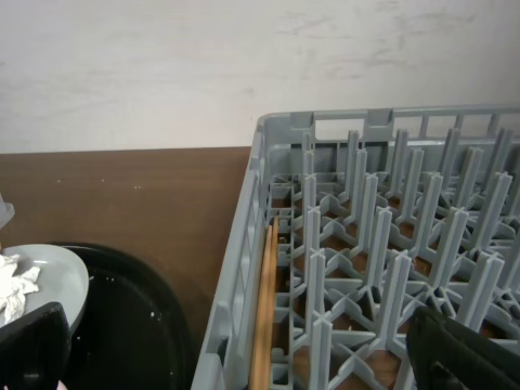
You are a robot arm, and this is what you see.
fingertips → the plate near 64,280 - 30.8 cm
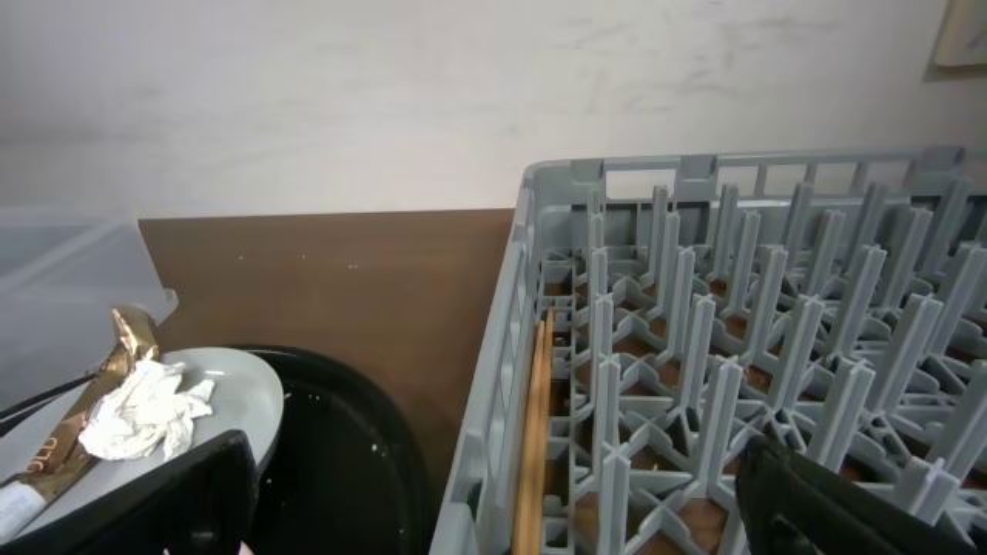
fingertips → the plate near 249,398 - 30.6 cm
